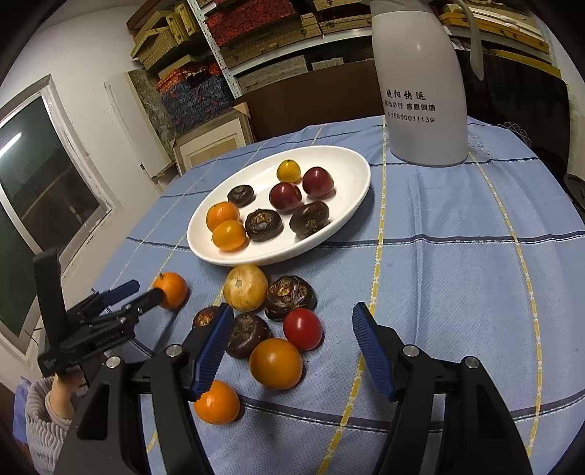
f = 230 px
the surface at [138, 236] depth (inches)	18
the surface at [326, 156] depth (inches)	13
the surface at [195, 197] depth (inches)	19
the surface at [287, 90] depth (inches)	36
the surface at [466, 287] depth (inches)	6
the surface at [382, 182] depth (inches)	11
